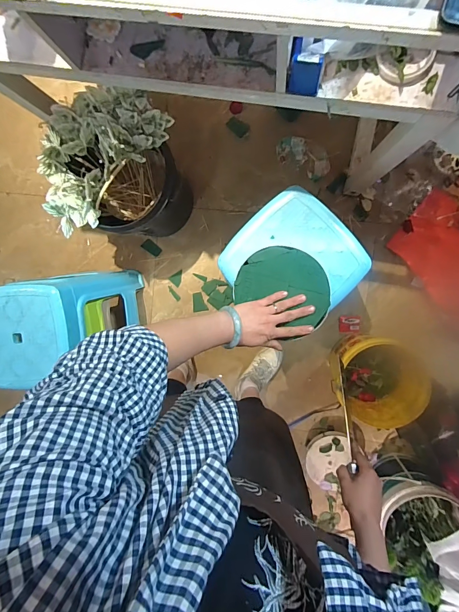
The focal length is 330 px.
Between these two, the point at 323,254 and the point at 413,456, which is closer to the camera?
the point at 323,254

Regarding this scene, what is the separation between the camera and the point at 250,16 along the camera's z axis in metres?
0.419

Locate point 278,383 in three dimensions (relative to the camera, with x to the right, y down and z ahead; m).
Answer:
(0.183, 0.292, 1.235)

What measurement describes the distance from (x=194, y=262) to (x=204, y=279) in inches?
2.77

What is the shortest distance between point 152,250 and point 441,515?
50.38 inches

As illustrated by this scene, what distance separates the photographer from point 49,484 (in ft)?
0.646

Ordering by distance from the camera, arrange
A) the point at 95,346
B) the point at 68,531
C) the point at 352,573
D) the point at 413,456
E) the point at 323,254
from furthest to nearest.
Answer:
the point at 413,456, the point at 323,254, the point at 95,346, the point at 352,573, the point at 68,531

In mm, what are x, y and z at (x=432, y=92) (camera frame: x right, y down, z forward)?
(328, -346, 532)

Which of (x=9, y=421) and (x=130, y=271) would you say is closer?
(x=9, y=421)

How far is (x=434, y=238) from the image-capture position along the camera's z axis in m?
1.097

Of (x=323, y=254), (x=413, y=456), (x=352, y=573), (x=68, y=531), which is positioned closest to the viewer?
(x=68, y=531)

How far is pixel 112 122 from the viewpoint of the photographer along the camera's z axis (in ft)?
2.567

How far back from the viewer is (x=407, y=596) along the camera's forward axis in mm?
254

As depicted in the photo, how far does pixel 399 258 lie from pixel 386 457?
708 millimetres

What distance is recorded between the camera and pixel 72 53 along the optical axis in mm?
579

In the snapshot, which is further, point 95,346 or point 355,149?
point 355,149

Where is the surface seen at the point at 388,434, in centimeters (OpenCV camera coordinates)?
(58.7, 47.6, 121.6)

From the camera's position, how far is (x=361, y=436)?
1210mm

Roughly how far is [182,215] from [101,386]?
1022mm

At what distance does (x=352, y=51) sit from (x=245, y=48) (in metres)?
0.178

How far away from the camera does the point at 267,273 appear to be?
584 millimetres

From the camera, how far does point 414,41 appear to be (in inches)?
15.69

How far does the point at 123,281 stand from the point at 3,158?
0.697 meters
